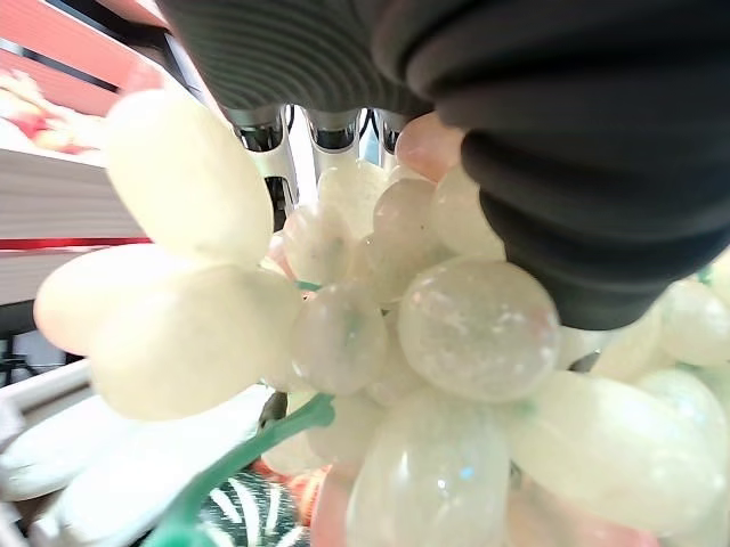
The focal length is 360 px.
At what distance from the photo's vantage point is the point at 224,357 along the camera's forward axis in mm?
67

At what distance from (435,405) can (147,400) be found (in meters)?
0.05

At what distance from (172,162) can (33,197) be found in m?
0.24

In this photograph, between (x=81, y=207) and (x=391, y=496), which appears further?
(x=81, y=207)

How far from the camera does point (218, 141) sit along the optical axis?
66 millimetres

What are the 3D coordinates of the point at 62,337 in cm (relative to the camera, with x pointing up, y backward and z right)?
(-0.8, -6.8, -5.9)

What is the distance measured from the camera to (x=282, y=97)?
0.255 feet

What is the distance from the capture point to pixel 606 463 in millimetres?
64

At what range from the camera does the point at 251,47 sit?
0.06 meters

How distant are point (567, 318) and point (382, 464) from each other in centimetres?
4.4

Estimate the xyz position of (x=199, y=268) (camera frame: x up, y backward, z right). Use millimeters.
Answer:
(5, -69, -34)

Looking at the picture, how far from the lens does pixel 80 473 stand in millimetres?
273

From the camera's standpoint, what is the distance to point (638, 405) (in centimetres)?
6.8

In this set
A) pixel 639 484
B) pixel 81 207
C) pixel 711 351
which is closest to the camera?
pixel 639 484

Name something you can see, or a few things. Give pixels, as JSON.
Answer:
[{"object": "grapes", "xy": [376, 377]}]

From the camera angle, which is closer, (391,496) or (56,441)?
(391,496)

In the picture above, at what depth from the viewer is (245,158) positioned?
0.07 metres

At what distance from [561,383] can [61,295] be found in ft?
0.33
